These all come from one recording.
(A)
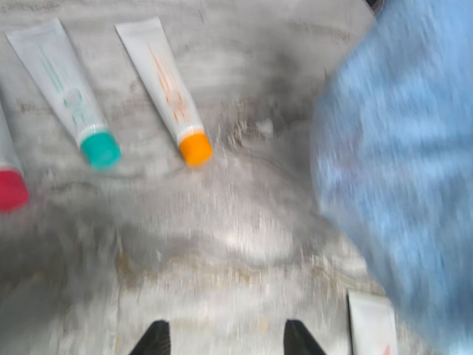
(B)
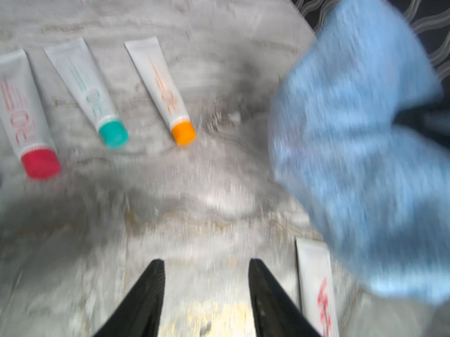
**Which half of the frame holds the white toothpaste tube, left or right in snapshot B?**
left

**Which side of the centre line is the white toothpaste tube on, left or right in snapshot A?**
left

